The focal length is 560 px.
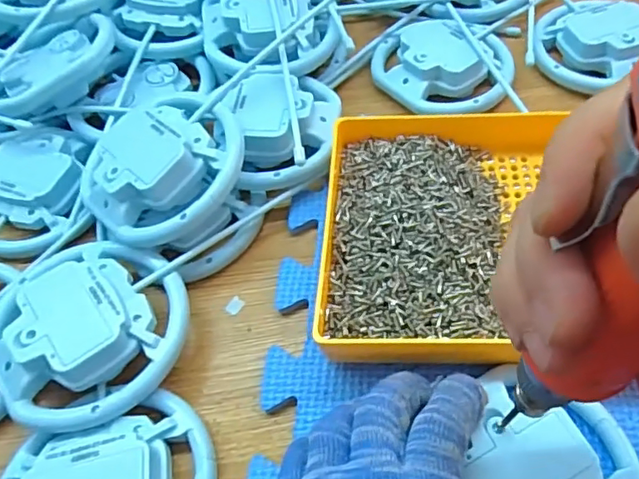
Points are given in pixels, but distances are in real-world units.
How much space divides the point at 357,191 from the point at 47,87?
0.769 feet

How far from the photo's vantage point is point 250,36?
0.395 metres

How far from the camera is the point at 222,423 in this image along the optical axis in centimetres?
30.3

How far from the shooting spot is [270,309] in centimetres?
33.8

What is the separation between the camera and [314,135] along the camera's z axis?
14.41 inches

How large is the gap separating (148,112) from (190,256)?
9.2 centimetres

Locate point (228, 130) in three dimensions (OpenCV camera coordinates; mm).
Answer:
(-54, -66, 343)

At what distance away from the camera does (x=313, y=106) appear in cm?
37.1

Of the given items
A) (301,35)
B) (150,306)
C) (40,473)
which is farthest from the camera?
(301,35)

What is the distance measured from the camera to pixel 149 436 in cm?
28.6

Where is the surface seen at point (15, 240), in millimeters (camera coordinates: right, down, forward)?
(-198, 0, 390)

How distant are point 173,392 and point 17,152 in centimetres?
22.0

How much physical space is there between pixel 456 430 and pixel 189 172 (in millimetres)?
206

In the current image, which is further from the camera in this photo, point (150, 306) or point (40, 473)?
point (150, 306)

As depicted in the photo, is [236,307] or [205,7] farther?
[205,7]

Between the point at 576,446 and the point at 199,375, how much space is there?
7.76 inches

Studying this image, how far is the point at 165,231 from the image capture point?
32.7 centimetres

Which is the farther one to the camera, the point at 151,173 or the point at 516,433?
the point at 151,173

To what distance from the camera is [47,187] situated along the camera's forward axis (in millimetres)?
382

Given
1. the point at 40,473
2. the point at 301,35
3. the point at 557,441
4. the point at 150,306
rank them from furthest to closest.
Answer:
the point at 301,35 → the point at 150,306 → the point at 40,473 → the point at 557,441

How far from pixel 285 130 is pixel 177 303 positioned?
0.401 ft

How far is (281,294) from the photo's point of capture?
331 millimetres

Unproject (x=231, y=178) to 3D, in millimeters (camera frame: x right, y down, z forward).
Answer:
(-51, -36, 334)
